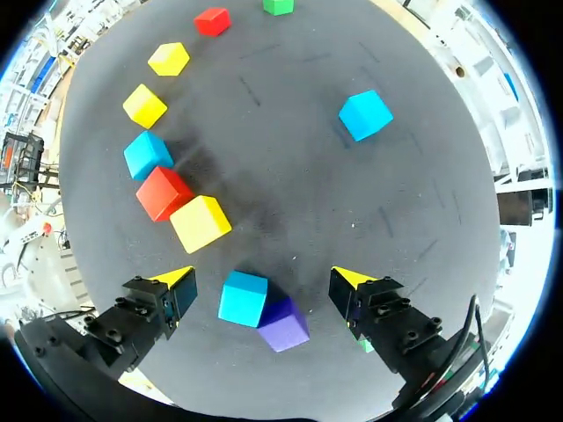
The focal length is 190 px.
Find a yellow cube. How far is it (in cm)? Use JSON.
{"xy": [200, 221], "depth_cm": 11.4}
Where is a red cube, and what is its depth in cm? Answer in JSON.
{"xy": [163, 193], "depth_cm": 11.7}
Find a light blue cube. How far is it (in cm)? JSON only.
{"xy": [243, 296], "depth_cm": 11.2}
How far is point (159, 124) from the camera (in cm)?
15.0
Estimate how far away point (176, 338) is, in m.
0.14
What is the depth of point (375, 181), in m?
0.14
